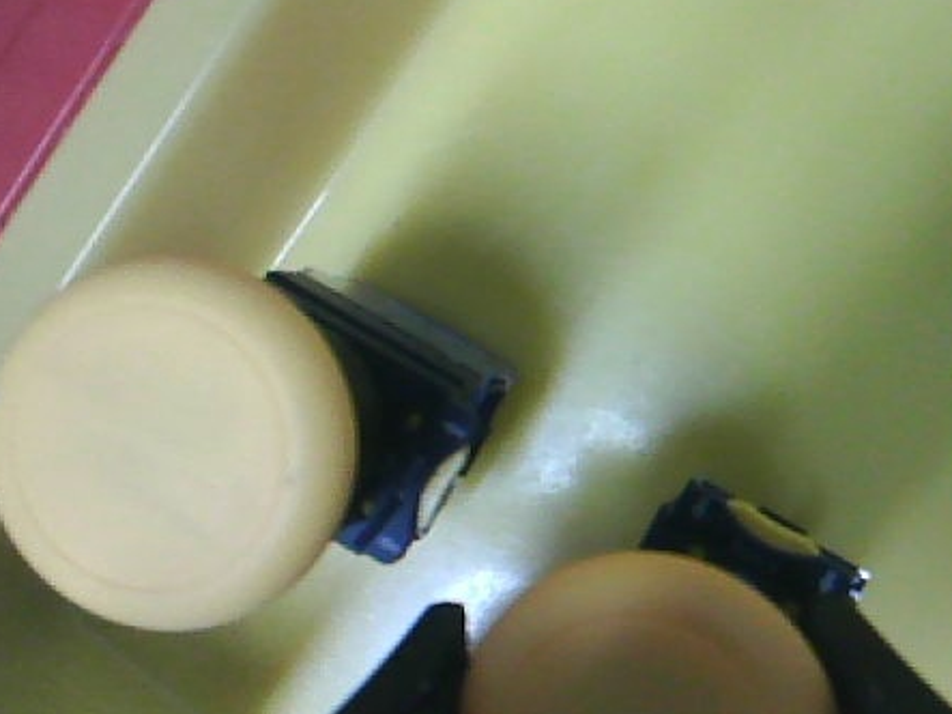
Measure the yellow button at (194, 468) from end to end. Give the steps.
True size ≈ 3.7 cm
Edge pixels: (40, 313), (300, 574)
Apparent size = sqrt((300 - 40)^2 + (574 - 313)^2) = 368 px
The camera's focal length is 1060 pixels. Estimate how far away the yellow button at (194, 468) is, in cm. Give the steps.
Distance from the camera = focal length * true size / apparent size = 1060 * 3.7 / 368 = 10.7 cm
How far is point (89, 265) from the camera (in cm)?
15.8
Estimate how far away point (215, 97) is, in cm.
15.7
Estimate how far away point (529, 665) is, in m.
0.095
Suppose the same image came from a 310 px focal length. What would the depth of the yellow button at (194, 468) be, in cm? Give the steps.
Distance from the camera = focal length * true size / apparent size = 310 * 3.7 / 368 = 3.1 cm
